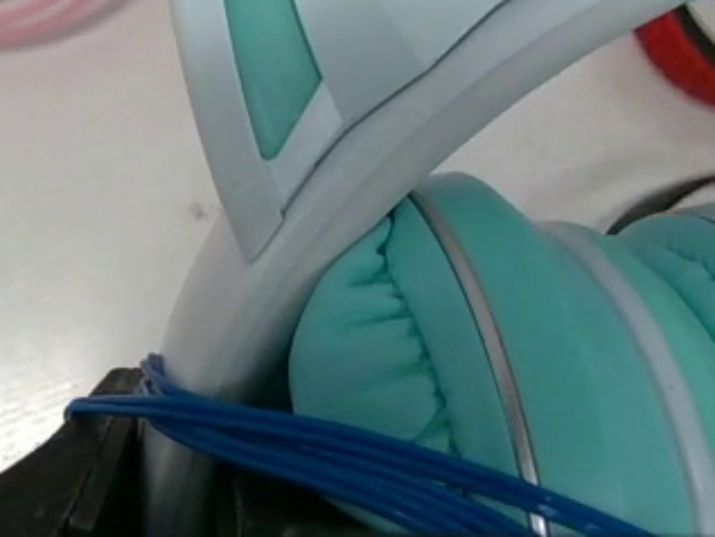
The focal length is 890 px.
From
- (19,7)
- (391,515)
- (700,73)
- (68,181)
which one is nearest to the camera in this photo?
(391,515)

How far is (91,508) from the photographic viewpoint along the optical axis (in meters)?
0.085

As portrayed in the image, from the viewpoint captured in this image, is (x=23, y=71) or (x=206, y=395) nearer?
(x=206, y=395)

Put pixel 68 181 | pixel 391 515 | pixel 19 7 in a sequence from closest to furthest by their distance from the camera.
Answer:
pixel 391 515 < pixel 19 7 < pixel 68 181

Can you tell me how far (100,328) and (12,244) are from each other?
2.26 inches

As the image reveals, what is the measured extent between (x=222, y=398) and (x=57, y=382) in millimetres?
326

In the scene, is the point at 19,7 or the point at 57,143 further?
the point at 57,143

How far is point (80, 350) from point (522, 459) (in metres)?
0.346

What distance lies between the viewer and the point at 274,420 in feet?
0.307

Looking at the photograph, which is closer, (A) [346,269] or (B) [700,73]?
(A) [346,269]

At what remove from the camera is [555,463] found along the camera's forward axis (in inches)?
3.57

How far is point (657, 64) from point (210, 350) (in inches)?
17.04

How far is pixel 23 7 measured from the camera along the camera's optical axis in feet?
1.219

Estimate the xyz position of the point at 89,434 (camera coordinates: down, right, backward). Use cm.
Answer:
(2.1, -3.4, -10.7)

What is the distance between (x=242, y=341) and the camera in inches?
3.86

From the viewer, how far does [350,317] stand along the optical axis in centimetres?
9.6

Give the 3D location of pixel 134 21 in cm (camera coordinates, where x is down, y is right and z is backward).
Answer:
(-12.1, -10.9, -42.5)

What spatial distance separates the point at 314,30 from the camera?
0.090 meters

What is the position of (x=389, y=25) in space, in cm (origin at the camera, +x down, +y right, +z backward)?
(-2.4, 0.3, -9.0)

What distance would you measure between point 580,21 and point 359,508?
2.07 inches

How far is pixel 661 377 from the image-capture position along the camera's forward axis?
100 millimetres

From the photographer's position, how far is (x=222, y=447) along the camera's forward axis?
94mm

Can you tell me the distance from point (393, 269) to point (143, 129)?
0.347 m
